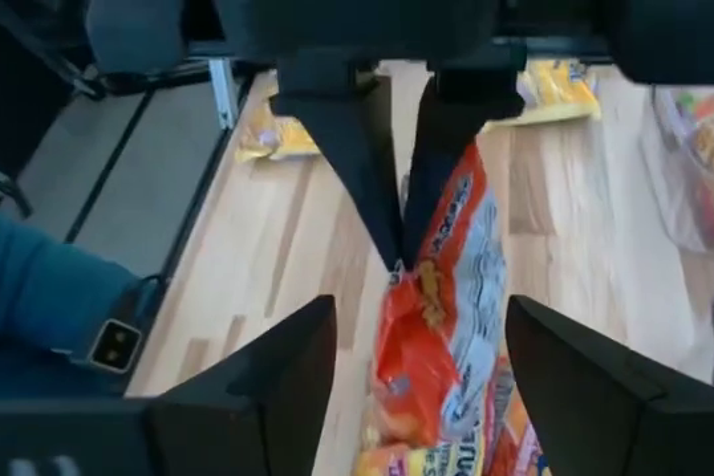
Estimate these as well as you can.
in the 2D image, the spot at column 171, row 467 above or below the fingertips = below
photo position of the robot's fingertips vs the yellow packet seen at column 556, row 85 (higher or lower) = lower
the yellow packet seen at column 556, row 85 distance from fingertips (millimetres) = 372
